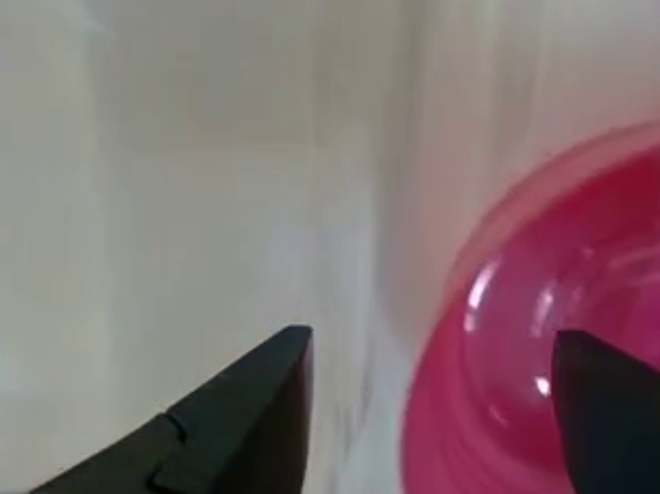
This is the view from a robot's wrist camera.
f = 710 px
**Is point (567, 94) nearer than 20 cm to the camera or not? Reply YES or NO.**
YES.

**I want to know how far point (480, 336) is from the camera. Use centimeters.**
About 17.0 cm.

**how much deeper in the frame is point (75, 379) than point (578, 153)
Use centimeters.**
About 3.4 cm.

**please estimate depth for point (210, 140)
Use centimeters.**
About 16.2 cm.

**Report the depth value at point (49, 268). Use centimeters.**
About 17.7 cm.

**How far away from the viewer does point (519, 166) sit in centimeters?**
About 16.0 cm.

